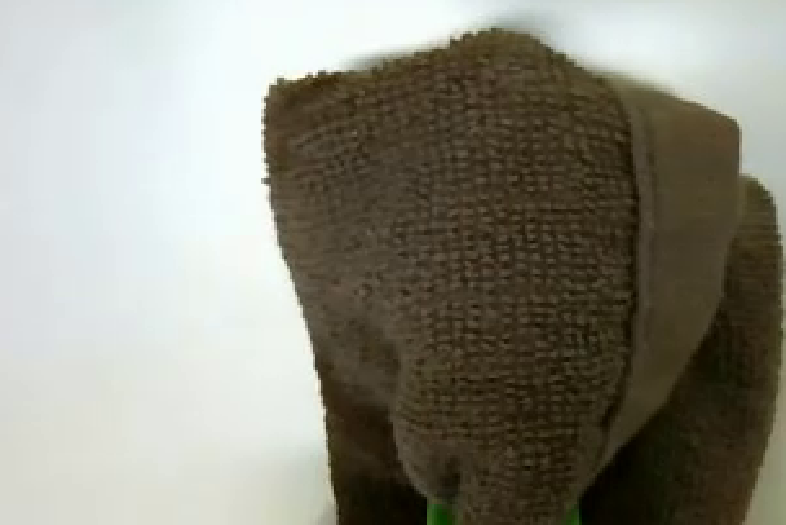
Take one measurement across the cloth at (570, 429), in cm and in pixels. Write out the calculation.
True span ≈ 7.5 cm
Endpoints: (329, 445), (773, 417)
Apparent span = √((773 - 329)² + (445 - 417)²) = 445 px
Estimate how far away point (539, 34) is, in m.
0.15
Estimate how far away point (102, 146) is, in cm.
16.4
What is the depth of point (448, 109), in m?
0.12
